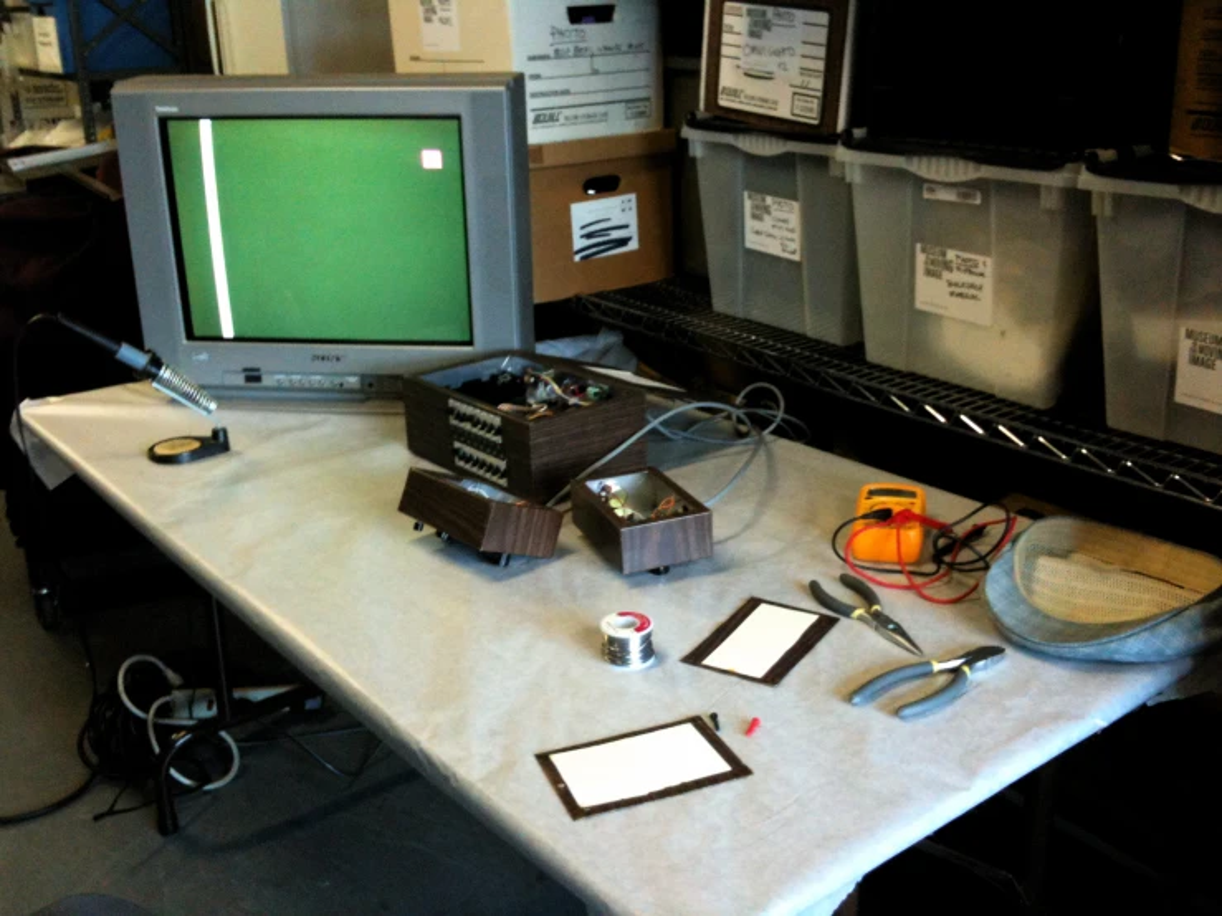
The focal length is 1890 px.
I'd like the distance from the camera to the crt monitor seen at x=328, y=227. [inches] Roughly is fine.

~122 in

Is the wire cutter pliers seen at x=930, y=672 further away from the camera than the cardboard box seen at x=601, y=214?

No

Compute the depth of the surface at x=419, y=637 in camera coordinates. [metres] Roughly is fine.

~2.44 m

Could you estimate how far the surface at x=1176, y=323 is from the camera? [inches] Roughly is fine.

~99 in

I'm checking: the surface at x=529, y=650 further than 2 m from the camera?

Yes

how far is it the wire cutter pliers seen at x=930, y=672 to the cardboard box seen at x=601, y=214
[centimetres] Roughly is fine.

~138 cm

